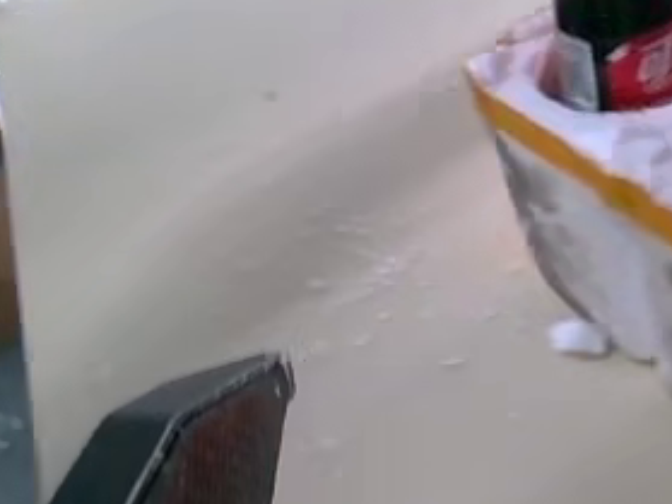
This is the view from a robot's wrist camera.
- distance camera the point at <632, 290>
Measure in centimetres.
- 30.4 cm
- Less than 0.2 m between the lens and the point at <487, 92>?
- No
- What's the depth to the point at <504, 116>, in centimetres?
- 31.7 cm
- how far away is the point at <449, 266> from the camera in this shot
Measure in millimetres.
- 420 mm
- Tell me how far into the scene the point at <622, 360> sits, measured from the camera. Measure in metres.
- 0.345 m
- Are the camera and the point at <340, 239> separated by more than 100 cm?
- No
